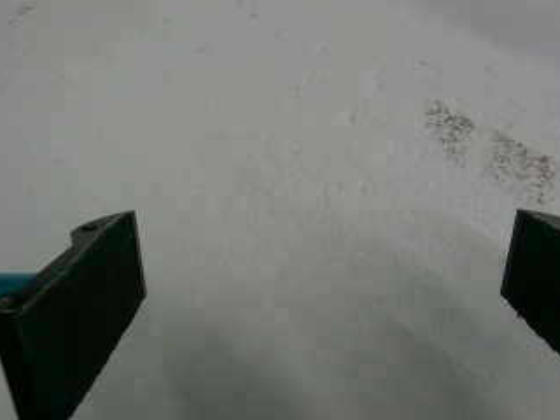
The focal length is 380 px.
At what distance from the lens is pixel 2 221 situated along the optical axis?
13.9cm

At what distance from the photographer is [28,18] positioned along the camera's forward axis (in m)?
0.201

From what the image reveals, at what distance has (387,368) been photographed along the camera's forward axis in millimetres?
106

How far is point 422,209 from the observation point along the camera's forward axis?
0.128m

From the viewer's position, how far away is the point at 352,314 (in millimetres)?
113

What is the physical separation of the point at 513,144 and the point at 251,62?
0.367 feet

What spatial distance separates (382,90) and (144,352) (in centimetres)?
13.1

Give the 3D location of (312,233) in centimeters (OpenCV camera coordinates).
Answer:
(1.1, 0.8, 12.7)

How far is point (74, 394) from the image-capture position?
0.065 meters

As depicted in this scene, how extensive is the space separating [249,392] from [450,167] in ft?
0.330

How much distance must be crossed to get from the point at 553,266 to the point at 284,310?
0.070 meters

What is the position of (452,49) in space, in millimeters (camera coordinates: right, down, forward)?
(75, -70, 164)

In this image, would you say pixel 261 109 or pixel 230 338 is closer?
pixel 230 338

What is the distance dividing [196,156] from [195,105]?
0.027m

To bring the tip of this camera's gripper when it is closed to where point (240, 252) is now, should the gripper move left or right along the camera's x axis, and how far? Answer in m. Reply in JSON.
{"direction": "left", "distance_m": 0.022}

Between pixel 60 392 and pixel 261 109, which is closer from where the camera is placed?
pixel 60 392

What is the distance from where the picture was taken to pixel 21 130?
0.161 metres

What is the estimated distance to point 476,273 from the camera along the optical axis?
11.6cm

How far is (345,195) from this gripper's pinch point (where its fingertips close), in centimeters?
2.8

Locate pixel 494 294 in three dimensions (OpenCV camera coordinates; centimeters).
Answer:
(6.4, 2.5, 11.3)

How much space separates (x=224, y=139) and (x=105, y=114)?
0.182 ft

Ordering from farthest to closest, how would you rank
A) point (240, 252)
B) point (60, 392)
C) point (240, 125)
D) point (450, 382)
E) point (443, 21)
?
point (443, 21) > point (240, 125) > point (240, 252) > point (450, 382) > point (60, 392)

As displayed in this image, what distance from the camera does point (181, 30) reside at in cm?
18.5

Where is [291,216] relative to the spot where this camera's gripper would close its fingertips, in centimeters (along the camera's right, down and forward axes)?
(-0.5, -0.6, 1.9)

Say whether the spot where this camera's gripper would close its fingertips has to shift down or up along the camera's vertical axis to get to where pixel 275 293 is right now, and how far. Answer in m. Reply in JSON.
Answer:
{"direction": "down", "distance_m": 0.017}

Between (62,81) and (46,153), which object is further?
(62,81)

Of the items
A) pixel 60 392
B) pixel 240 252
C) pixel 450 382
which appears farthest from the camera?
pixel 240 252
